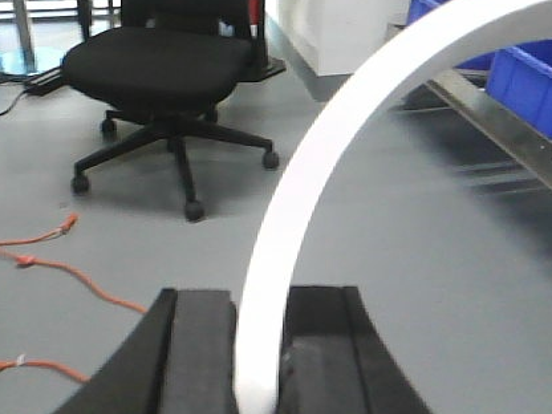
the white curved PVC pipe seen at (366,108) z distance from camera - 11 cm
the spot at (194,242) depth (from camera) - 182 cm
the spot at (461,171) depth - 224 cm
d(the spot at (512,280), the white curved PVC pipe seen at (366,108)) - 180 cm
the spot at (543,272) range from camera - 182 cm
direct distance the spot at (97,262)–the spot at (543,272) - 118 cm
